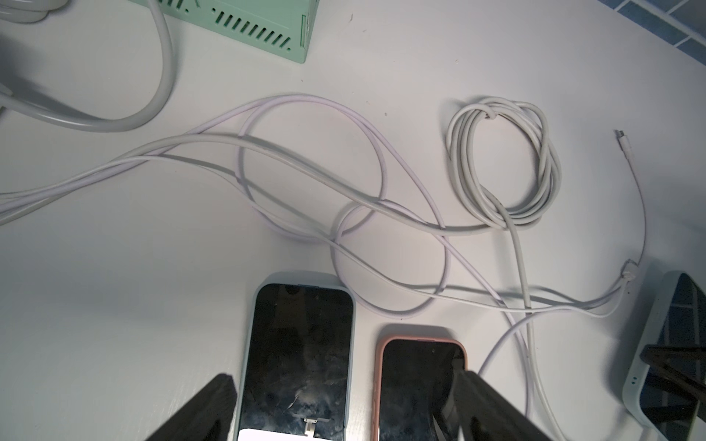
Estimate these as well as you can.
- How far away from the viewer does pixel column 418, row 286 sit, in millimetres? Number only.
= 207
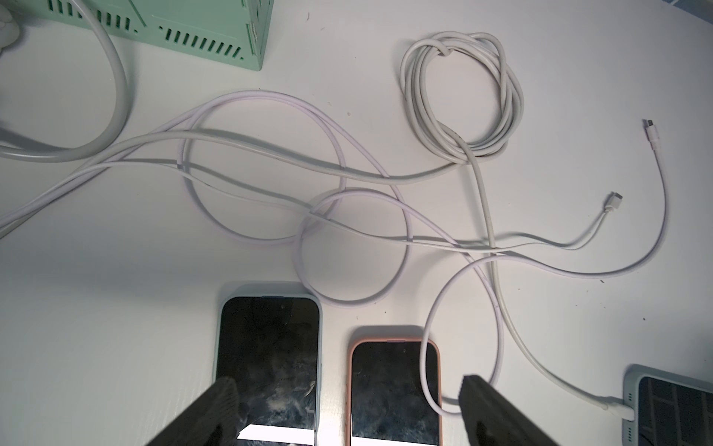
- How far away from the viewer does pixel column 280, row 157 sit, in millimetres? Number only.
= 208
